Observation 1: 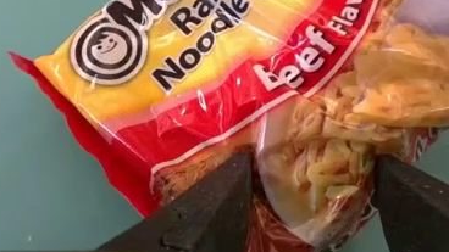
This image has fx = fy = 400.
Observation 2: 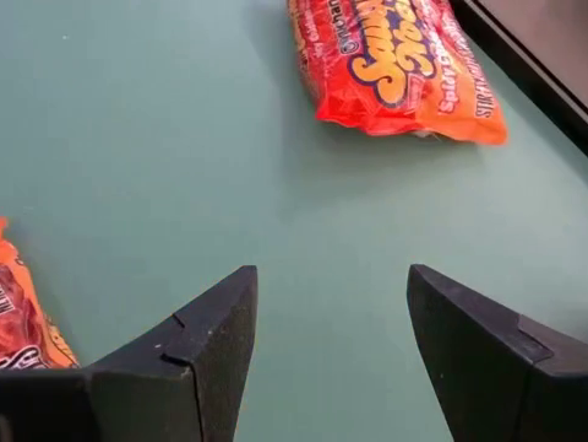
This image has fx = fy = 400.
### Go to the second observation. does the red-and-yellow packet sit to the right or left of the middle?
right

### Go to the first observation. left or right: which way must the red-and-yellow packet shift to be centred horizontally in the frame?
left

